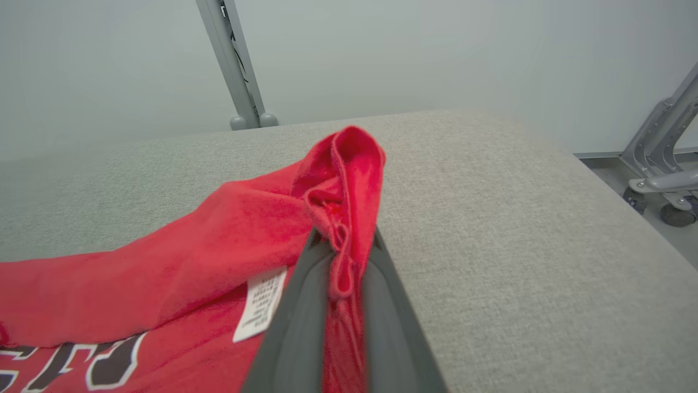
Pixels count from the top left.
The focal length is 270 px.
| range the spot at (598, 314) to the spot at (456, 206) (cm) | 10.8 |
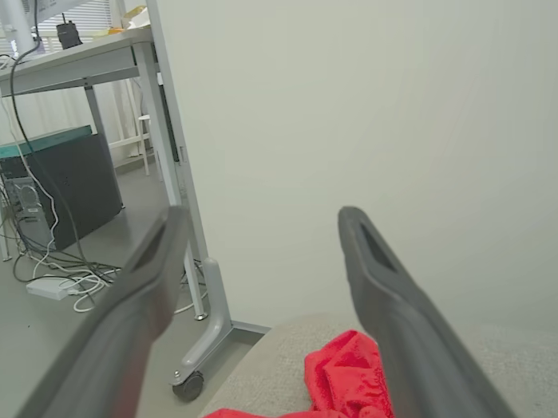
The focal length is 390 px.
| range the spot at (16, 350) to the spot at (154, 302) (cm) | 134.9 |
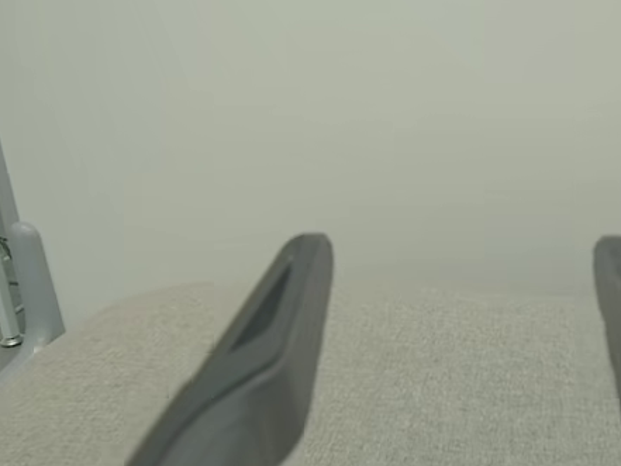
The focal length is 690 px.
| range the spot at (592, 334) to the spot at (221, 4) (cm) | 52.1 |
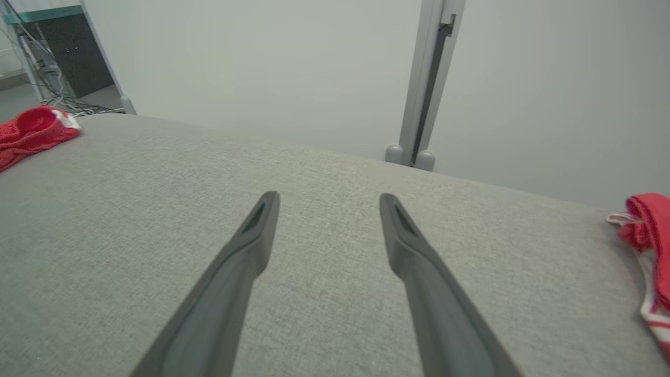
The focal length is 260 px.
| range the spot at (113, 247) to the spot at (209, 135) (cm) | 22.5 |
